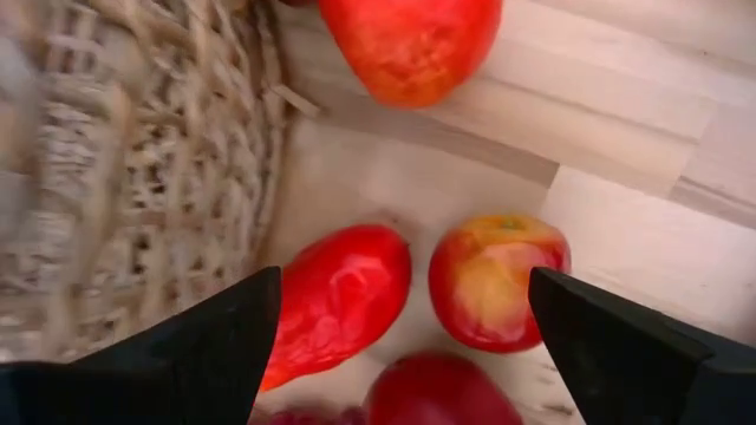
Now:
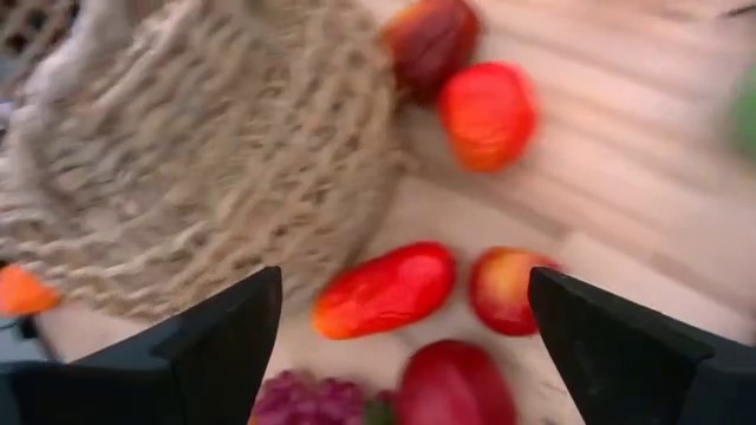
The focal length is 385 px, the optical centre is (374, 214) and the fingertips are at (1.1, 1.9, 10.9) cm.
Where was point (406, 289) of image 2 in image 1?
[349, 309]
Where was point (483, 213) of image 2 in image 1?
[427, 159]
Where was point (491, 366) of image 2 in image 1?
[481, 376]
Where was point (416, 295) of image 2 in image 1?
[364, 315]
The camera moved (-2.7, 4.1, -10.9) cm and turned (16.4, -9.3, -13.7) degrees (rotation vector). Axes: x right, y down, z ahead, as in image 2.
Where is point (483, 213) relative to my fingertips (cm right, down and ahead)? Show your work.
Same point in image 1: (427, 159)
Lens distortion: small
Corrected for the turn = (427, 159) rotated by (-16.4, 9.3, 13.7) degrees = (492, 292)
Disparity in y = 292 - 213 = 79 px
Pixels from centre = 292 - 214 = 78 px
Depth = (focal length × move down - pixels from centre × move ahead) / disparity = (385 × 4.1 - 78 × (-10.9)) / 79 = (1578.5 - (-850.2)) / 79 = 2428.7 / 79 = 30.7 cm
Right of the camera = (x - centre x) × depth / focal length = (483 - 374) × 30.7 / 385 = 8.7 cm
Down from the camera = (y - centre y) × depth / focal length = (213 - 214) × 30.7 / 385 = -0.1 cm
From the fingertips = (right, down, depth) - fingertips = (8.7, -0.1, 30.7) - (1.1, 1.9, 10.9) = (7.6, -2.0, 19.8) cm
Between the fingers? no
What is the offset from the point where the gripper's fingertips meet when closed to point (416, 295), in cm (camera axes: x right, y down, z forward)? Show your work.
Same point in image 1: (364, 315)
Lens distortion: small
Corrected for the turn = (364, 315) rotated by (-16.4, 9.3, 13.7) degrees = (388, 448)
Disparity in y = 448 - 295 = 153 px
Pixels from centre = 448 - 214 = 234 px
Depth = (focal length × move down - pixels from centre × move ahead) / disparity = (385 × 4.1 - 234 × (-10.9)) / 153 = (1578.5 - (-2550.6)) / 153 = 4129.1 / 153 = 27.0 cm
Right of the camera = (x - centre x) × depth / focal length = (416 - 374) × 27.0 / 385 = 2.9 cm
Down from the camera = (y - centre y) × depth / focal length = (295 - 214) × 27.0 / 385 = 5.7 cm
From the fingertips = (right, down, depth) - fingertips = (2.9, 5.7, 27.0) - (1.1, 1.9, 10.9) = (1.8, 3.8, 16.1) cm
Between the fingers? no
